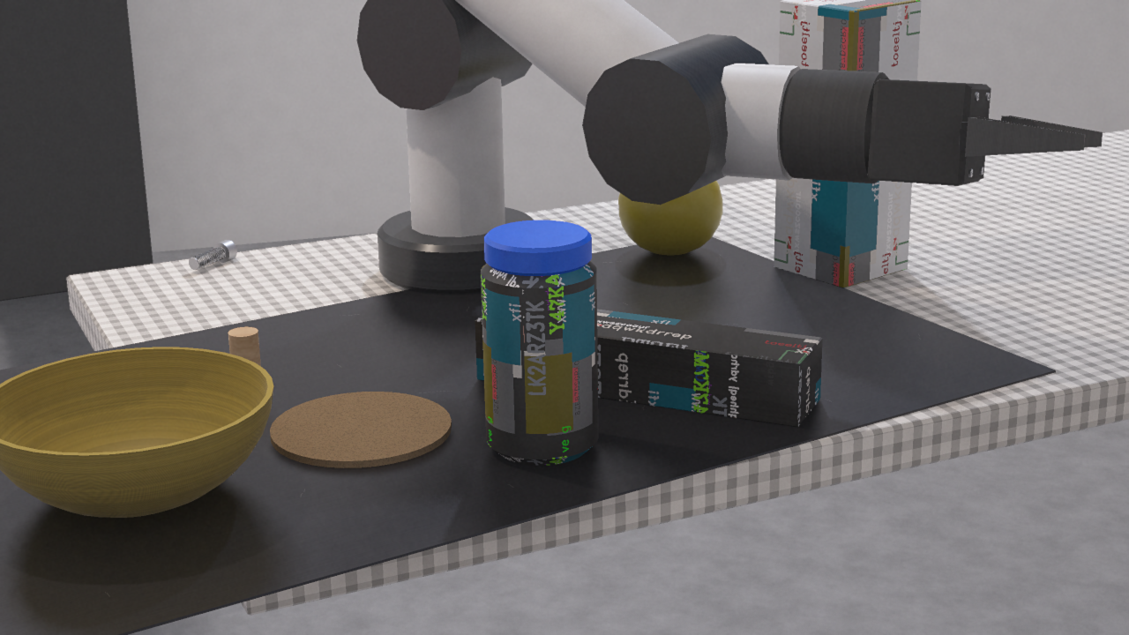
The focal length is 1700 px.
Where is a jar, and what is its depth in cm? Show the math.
Pixel: (540, 341)
Endpoints: (538, 220), (540, 465)
Size in the image = sqrt((540 - 538)**2 + (465 - 220)**2) = 245 px
Actual size ~ 12.9 cm
Depth = focal length * actual size / size in the image = 1700 * 12.9 / 245 = 89.5 cm
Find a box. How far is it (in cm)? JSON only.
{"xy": [703, 367], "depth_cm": 96.0}
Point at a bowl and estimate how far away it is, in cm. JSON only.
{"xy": [131, 418], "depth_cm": 92.8}
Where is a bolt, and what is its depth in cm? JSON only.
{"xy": [215, 255], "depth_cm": 125.4}
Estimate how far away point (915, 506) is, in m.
2.847
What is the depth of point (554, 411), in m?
0.889
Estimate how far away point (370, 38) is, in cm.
115.9
